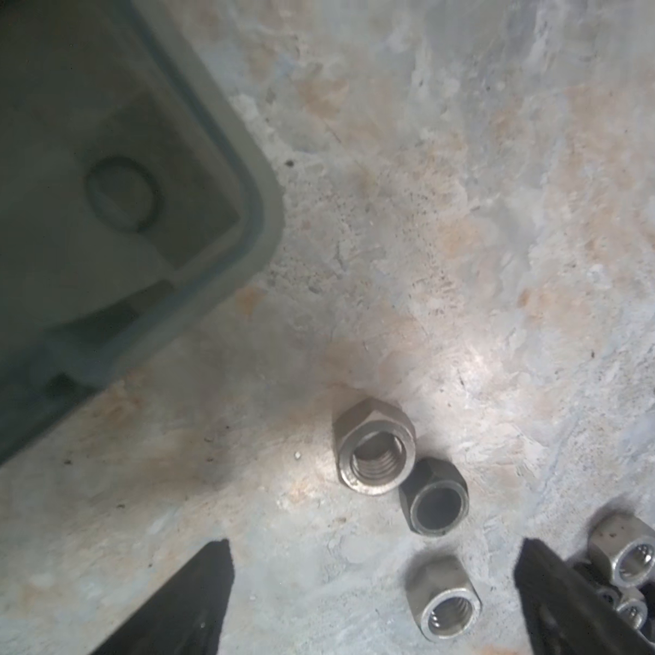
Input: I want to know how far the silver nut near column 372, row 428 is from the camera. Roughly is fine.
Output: That's 4in.
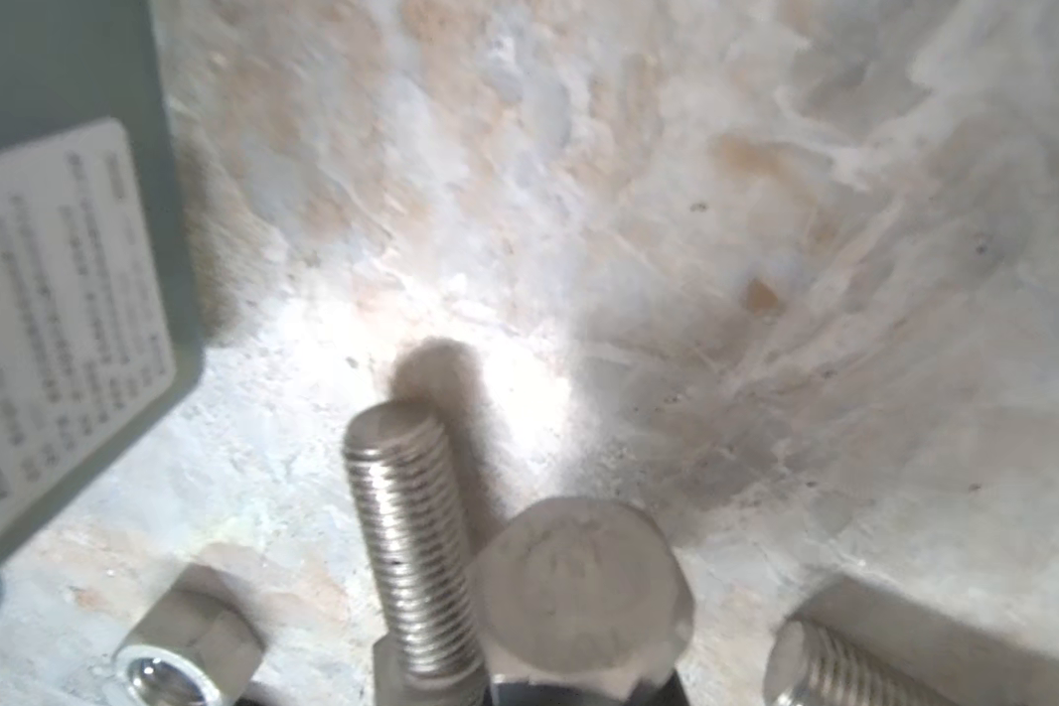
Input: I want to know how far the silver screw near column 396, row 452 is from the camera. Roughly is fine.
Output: That's 4in.
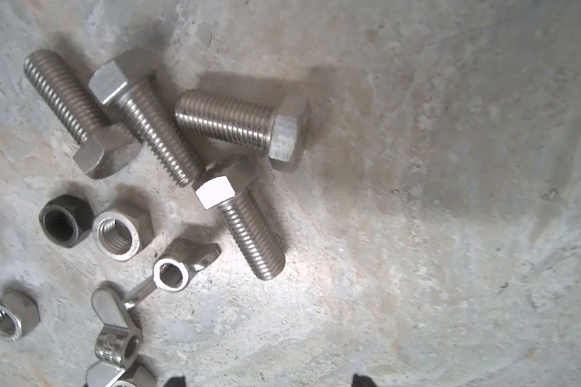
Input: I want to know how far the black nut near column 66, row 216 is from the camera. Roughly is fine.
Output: That's 6in.
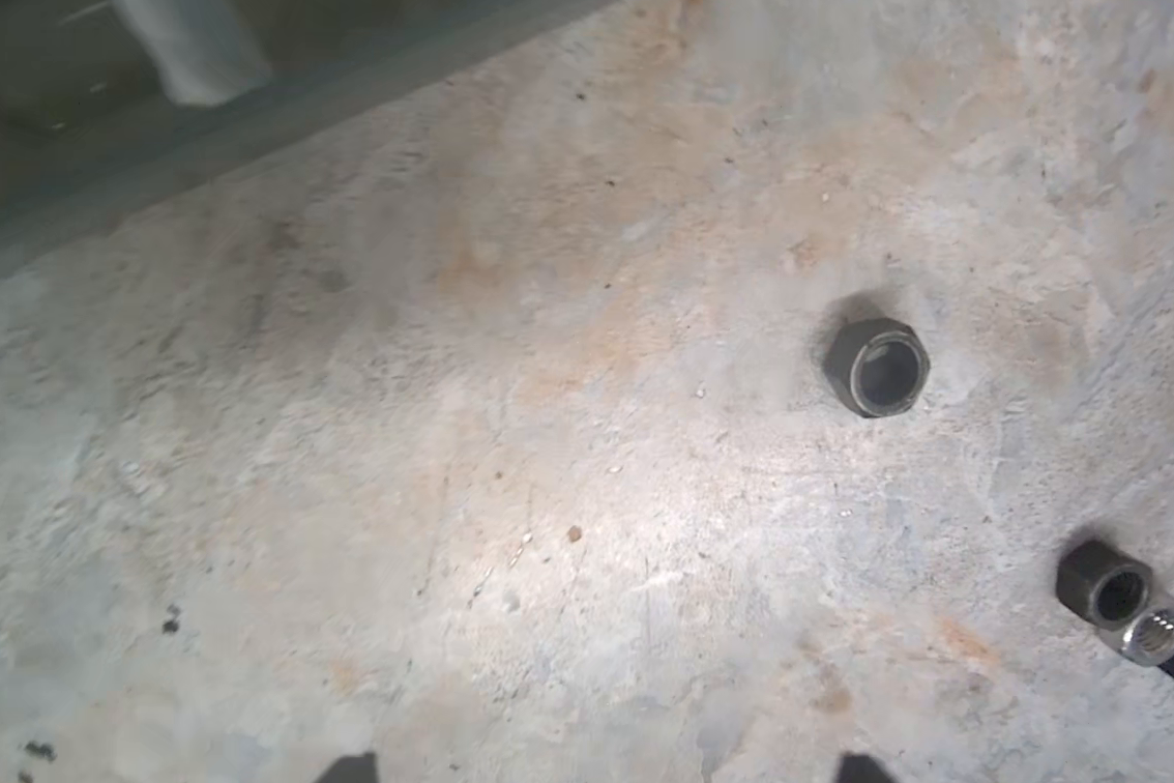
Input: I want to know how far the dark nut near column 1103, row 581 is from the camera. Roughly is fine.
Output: That's 8in.
